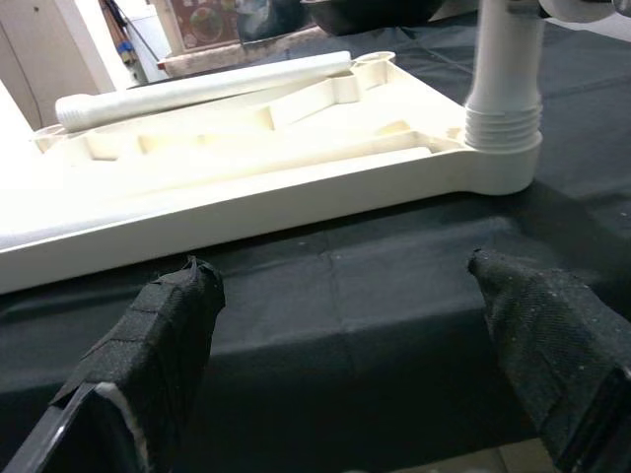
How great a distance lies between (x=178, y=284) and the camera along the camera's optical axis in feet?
0.270

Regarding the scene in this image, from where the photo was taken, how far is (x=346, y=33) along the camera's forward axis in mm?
905

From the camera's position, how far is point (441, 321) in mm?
193

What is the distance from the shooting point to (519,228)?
9.35 inches

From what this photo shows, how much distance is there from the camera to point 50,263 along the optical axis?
10.05 inches

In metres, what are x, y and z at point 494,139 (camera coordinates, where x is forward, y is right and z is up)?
(0.240, 0.106, 0.059)

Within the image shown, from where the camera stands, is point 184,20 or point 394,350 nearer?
point 394,350

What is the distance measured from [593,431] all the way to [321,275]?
0.571 feet

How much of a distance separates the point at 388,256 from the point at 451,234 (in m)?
0.042

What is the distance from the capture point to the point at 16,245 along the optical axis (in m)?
0.269

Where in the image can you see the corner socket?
[503,163]

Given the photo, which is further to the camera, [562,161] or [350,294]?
[562,161]

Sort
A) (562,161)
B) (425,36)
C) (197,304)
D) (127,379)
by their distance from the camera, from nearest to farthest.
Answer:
(127,379) → (197,304) → (562,161) → (425,36)

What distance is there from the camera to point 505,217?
0.248 m

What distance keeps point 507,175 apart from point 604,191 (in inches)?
2.61

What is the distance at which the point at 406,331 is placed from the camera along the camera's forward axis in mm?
193

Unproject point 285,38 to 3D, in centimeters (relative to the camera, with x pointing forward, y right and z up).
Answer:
(111.9, -9.7, 55.9)

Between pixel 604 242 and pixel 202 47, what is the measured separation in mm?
1184
